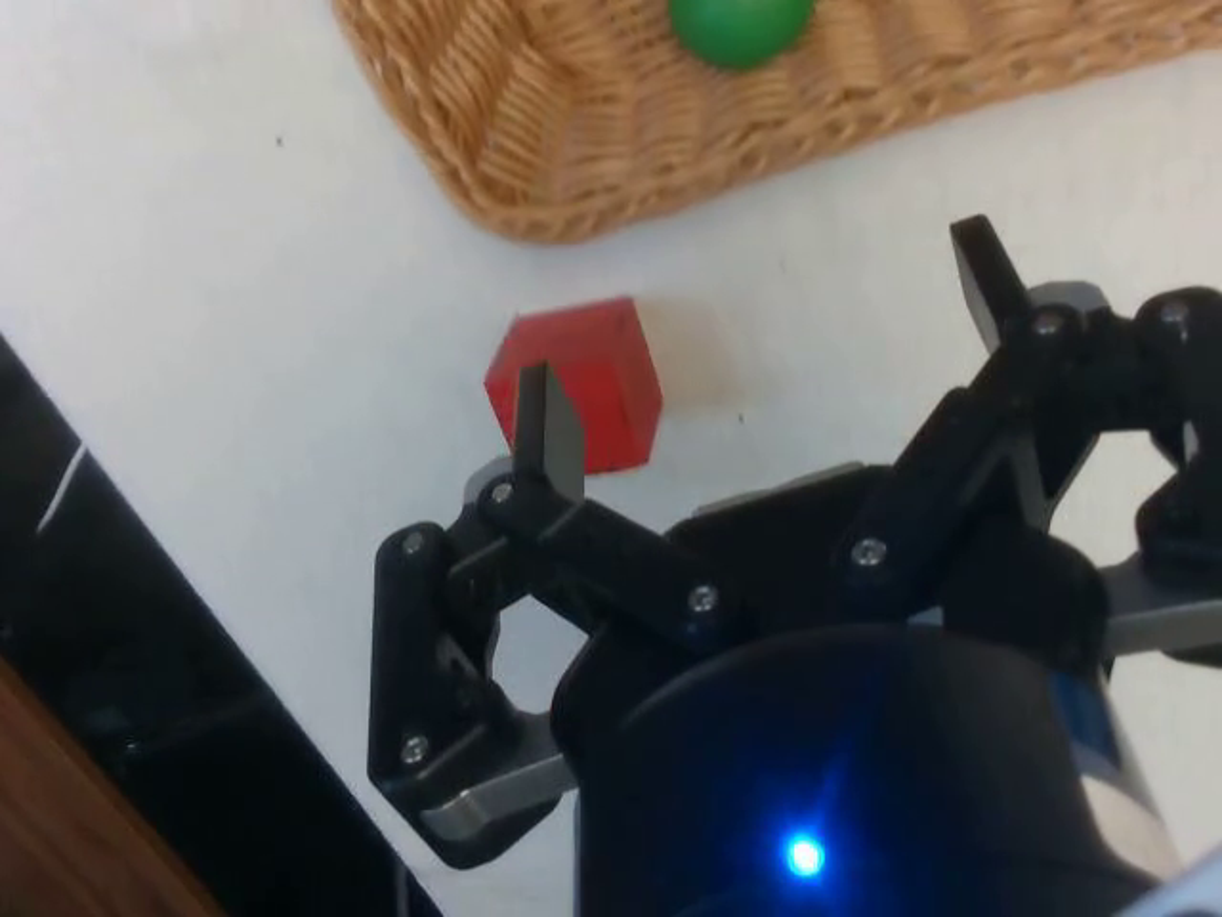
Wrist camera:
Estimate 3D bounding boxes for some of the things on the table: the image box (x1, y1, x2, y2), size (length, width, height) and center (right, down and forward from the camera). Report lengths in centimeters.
- red cube: [485, 298, 663, 474]; [5.0, 4.8, 4.9]; [-1.0, -2.9, 43.7] cm

